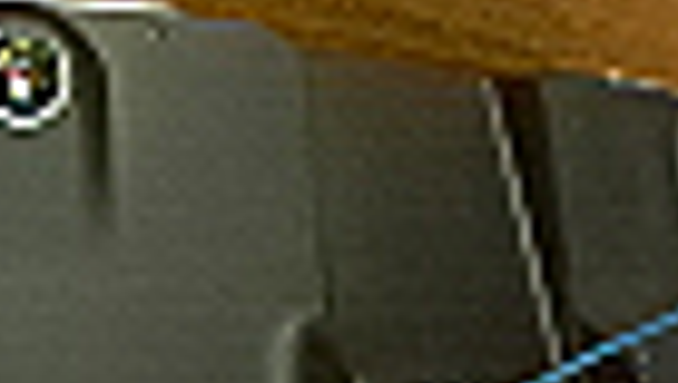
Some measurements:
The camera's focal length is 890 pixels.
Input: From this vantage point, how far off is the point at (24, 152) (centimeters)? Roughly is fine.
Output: The camera is 48 cm from the point at (24, 152).
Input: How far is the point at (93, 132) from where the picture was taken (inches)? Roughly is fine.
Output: The camera is 20 in from the point at (93, 132).
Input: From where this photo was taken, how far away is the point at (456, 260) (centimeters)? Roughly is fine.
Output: Roughly 62 cm.
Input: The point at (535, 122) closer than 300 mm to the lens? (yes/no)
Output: No.
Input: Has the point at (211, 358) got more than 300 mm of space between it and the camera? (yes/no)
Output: Yes.
